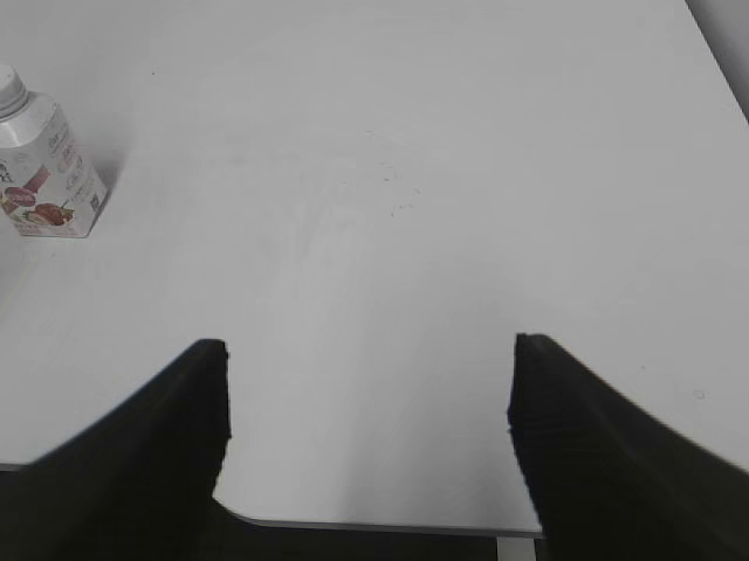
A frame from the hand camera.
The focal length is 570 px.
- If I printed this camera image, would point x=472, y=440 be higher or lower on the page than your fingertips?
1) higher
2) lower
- 2)
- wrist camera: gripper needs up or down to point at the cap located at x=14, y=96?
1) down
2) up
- 2)
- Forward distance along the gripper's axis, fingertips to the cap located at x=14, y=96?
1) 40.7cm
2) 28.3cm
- 2)
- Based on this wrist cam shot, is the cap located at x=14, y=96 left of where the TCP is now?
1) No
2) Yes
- 2)
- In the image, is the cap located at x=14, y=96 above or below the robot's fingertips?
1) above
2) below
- 1)
